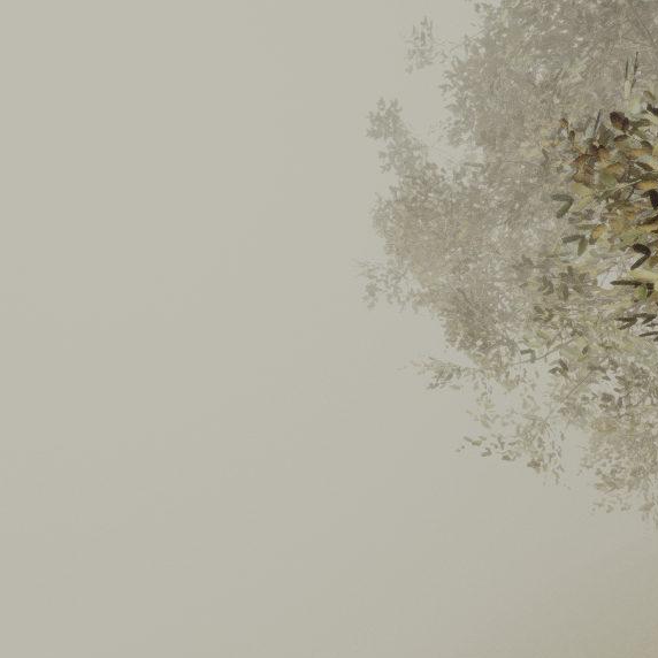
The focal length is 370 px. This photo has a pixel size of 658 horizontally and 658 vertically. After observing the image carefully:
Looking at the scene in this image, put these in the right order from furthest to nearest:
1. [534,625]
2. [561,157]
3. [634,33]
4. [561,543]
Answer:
1. [561,543]
2. [534,625]
3. [634,33]
4. [561,157]

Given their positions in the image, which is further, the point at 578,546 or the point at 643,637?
the point at 578,546

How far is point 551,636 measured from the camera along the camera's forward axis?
24.5 meters

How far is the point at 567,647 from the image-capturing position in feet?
65.6

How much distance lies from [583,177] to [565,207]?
12.6 inches

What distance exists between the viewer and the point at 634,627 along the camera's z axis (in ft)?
61.2

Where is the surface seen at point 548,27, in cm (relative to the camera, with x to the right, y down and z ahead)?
(352, -483, 577)

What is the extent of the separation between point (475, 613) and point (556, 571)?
14.5 m

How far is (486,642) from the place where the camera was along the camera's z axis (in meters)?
31.5

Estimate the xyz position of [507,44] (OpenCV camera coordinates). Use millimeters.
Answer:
(2780, -4398, 5597)

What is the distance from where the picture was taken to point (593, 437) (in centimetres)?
794

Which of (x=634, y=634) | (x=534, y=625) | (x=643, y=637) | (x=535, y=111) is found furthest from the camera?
(x=534, y=625)

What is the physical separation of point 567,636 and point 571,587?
49.5 ft

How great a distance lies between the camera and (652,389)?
15.9 feet

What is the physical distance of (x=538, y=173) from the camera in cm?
502

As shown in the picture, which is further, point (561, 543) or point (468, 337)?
point (561, 543)

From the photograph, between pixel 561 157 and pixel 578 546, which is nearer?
pixel 561 157
